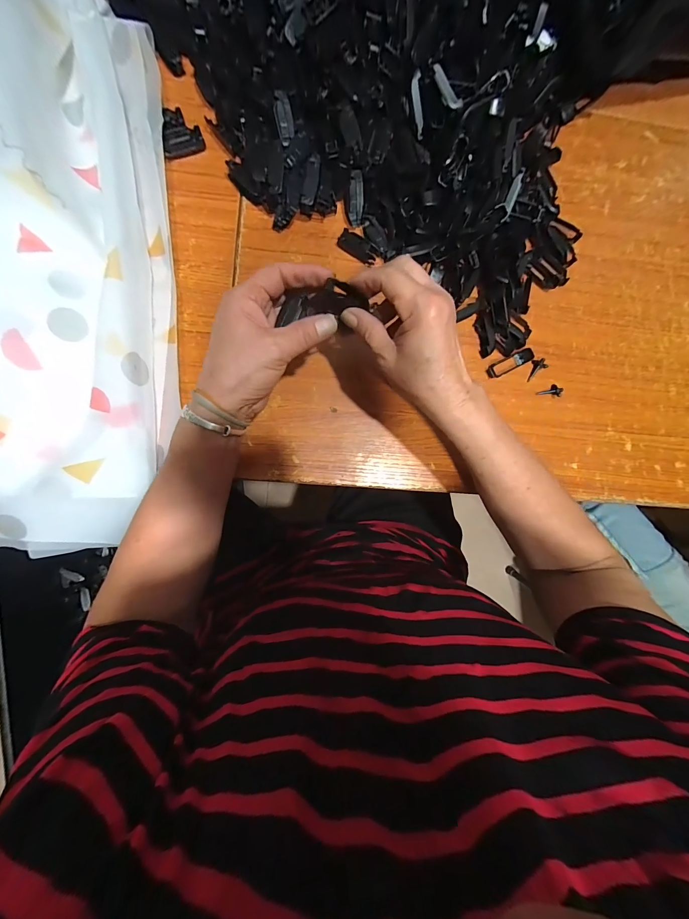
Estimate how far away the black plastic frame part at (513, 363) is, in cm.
38.2
